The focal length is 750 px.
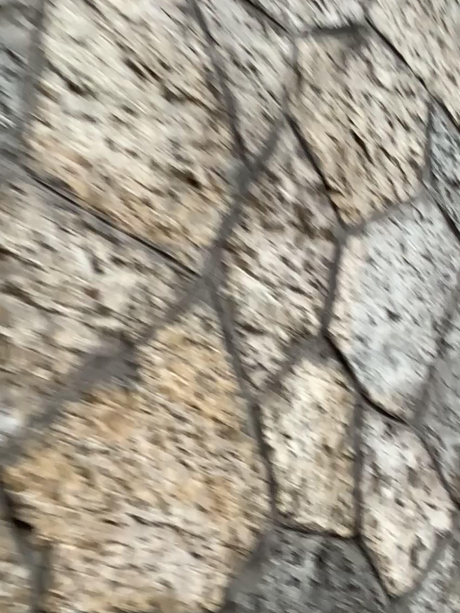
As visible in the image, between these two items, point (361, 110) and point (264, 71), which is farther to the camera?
point (361, 110)

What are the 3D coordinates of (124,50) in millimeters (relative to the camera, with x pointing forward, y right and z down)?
(1148, -159, -387)

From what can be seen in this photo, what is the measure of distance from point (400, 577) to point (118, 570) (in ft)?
2.05

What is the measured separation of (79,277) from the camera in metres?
1.07

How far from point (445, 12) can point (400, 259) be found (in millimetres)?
603

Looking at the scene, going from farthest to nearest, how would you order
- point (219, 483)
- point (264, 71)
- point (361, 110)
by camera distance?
point (361, 110)
point (264, 71)
point (219, 483)

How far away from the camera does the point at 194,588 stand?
3.75ft

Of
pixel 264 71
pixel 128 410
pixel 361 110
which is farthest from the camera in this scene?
pixel 361 110

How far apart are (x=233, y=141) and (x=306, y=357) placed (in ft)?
1.30

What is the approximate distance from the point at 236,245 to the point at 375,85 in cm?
51

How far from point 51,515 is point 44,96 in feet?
1.90

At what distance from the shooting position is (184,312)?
1175mm

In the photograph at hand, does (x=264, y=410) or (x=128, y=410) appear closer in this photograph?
(x=128, y=410)

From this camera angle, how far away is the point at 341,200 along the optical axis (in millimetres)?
1399

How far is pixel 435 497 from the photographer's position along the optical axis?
151 centimetres

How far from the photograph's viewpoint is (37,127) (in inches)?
41.6

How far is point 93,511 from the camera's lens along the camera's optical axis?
105 cm

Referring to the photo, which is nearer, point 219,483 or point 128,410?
point 128,410

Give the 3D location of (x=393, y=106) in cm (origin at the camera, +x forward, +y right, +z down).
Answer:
(153, 34, -41)

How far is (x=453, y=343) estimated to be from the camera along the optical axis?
159cm

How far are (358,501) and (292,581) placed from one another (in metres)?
0.20

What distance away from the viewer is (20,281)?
1.02 meters

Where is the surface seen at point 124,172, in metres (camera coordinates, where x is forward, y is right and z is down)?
(1.13, -0.16, -0.20)
